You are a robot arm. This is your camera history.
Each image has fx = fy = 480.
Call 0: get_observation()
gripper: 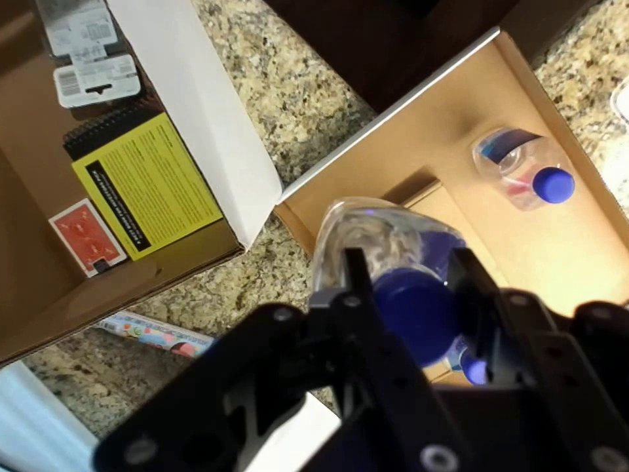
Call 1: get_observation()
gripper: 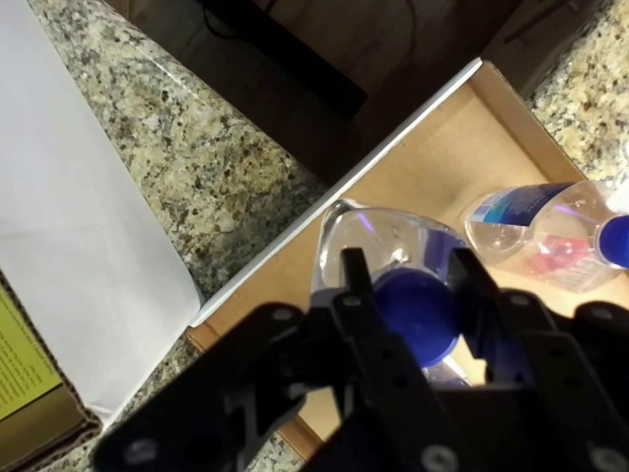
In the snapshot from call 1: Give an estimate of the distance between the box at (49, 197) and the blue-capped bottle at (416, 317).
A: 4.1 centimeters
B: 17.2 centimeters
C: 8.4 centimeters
B
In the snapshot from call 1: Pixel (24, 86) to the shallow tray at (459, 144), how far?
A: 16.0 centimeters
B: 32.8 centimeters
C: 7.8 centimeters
B
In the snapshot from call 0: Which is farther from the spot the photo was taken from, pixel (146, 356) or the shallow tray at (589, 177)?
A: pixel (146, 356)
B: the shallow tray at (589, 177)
A
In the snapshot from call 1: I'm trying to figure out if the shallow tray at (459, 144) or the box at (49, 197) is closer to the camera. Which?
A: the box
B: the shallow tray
A
